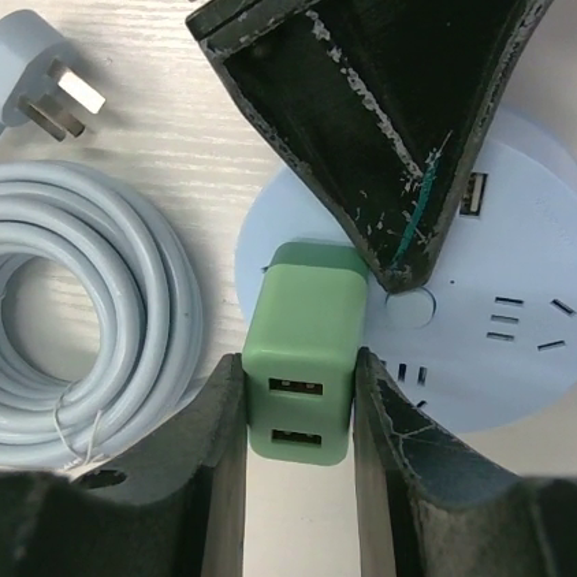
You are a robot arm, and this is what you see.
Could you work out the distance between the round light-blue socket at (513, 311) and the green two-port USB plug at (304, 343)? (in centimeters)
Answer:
~6.6 centimeters
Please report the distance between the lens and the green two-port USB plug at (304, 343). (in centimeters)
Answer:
~13.1 centimeters
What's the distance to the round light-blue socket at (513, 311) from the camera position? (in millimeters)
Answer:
~163 millimeters
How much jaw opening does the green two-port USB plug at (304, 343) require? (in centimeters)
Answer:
~2.5 centimeters
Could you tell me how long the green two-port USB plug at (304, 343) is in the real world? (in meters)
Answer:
~0.060 meters
